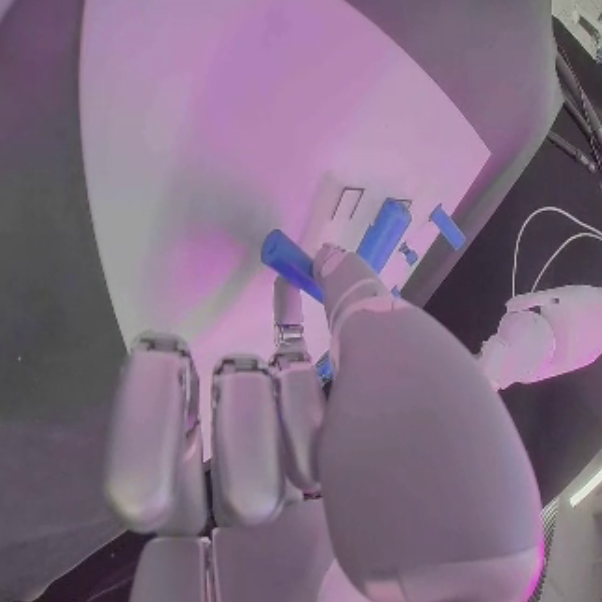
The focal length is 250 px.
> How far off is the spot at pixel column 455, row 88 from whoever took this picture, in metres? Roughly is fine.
The spot at pixel column 455, row 88 sits about 0.14 metres away.
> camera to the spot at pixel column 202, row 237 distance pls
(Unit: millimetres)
Approximately 109 millimetres.
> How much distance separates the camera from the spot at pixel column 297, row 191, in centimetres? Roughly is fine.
Around 13 centimetres.
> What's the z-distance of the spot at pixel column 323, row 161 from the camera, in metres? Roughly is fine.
That's 0.12 metres.
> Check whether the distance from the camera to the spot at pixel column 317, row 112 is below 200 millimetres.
Yes.
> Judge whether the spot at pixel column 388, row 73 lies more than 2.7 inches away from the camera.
Yes.
